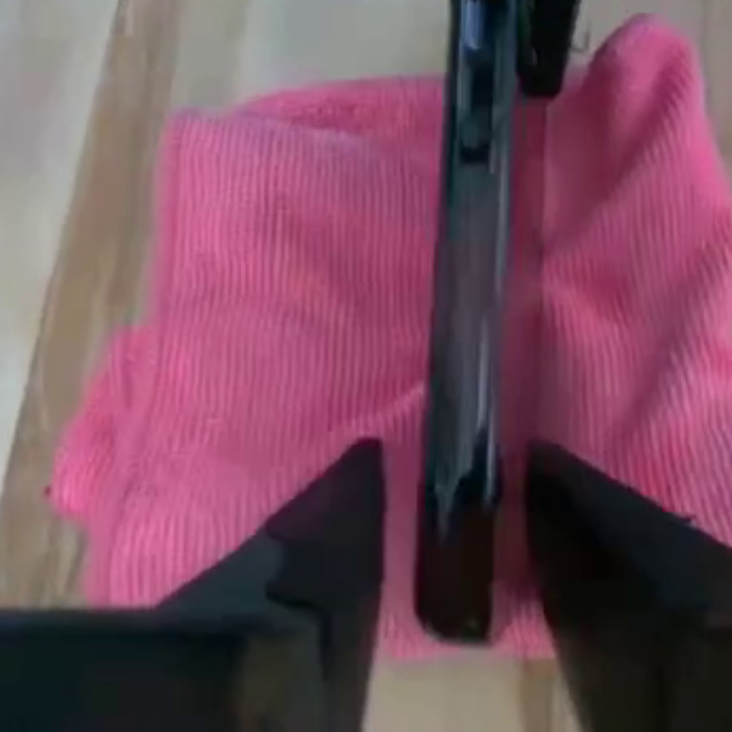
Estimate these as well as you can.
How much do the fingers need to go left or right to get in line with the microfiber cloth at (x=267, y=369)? left by 4 cm
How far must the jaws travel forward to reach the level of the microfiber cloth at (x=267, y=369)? 4 cm
